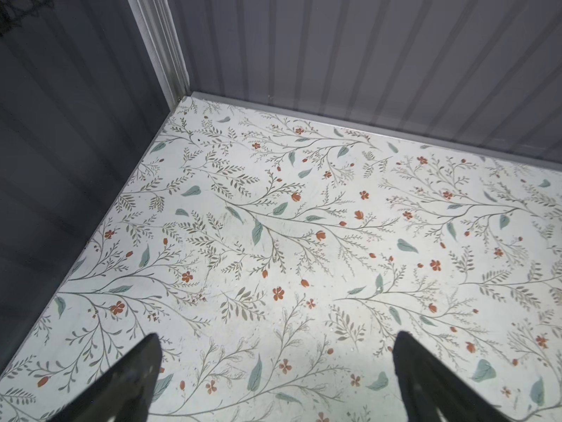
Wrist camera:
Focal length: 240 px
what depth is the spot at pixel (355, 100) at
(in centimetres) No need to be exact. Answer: That's 49 centimetres.
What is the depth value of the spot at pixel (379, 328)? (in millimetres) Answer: It's roughly 310 millimetres from the lens.
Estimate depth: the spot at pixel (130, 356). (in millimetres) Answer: 78 millimetres.
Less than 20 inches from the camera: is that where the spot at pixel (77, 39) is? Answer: yes
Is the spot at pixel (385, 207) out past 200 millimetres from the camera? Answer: yes
